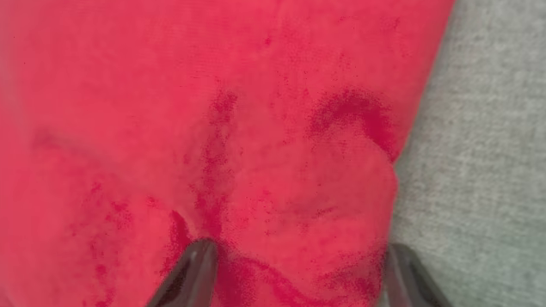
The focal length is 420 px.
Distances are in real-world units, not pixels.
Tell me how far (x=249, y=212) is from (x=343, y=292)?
0.103 ft

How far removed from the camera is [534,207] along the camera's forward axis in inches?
3.36

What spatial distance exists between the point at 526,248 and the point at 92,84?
11.9 centimetres

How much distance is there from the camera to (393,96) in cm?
9.7

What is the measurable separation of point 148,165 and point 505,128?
0.087 m

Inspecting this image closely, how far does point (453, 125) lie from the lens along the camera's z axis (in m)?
0.096

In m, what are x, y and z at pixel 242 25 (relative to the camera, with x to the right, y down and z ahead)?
(-0.007, -0.031, 0.107)

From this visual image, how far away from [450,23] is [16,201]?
138 millimetres

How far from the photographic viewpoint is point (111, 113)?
4.79 inches

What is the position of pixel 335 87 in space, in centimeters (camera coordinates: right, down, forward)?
(1.4, -1.5, 9.9)

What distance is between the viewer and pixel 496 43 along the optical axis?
9.3 centimetres

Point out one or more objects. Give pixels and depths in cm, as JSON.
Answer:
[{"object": "garment", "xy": [180, 121], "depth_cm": 11.2}]

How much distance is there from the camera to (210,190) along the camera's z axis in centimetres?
11.2

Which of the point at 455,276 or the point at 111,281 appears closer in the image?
the point at 455,276

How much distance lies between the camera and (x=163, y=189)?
11.3 centimetres

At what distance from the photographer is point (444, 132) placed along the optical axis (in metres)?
0.097

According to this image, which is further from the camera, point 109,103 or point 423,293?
point 109,103
